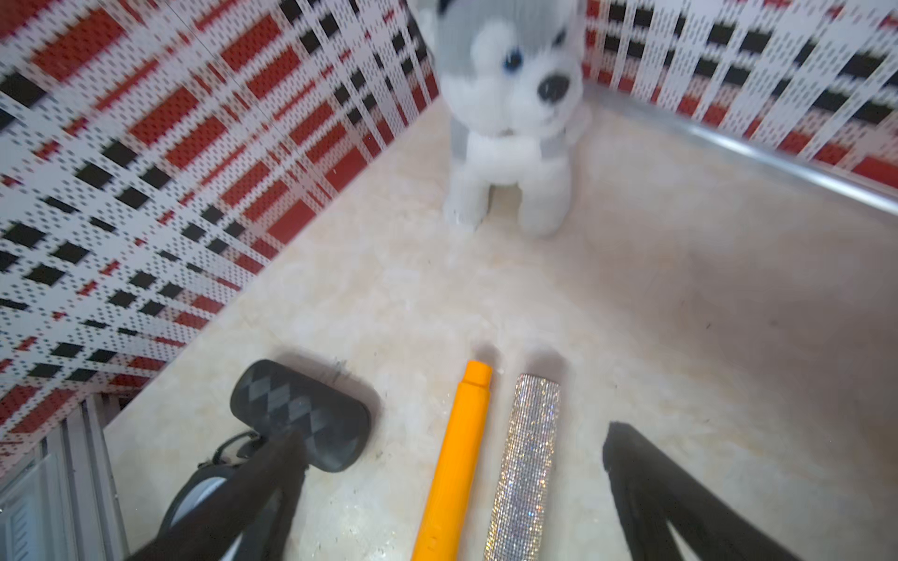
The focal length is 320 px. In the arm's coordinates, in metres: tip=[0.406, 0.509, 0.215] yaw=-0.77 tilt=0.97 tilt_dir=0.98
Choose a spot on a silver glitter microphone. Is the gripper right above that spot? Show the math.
Silver glitter microphone: pixel (519, 507)
Where the gripper would land: (508, 454)
Gap right in the picture: about 0.006 m
Gap up in the picture: about -0.032 m
Picture right, in the arm's axes = (cos(yaw), sin(yaw)) = (cos(-0.77), sin(-0.77)) = (0.718, -0.696)
Picture up, in the arm's axes = (-sin(yaw), cos(yaw)) = (0.696, 0.718)
Move = gap right * picture right + gap up * picture up = 0.006 * (0.718, -0.696) + (-0.032) * (0.696, 0.718) = (-0.018, -0.027) m
Goal = tip + move = (0.406, 0.509) + (-0.018, -0.027) = (0.388, 0.482) m
Distance to move = sqrt((-0.018)^2 + (-0.027)^2) = 0.032 m
Lined up (within 0.02 m)? 0.032 >= 0.02, so no
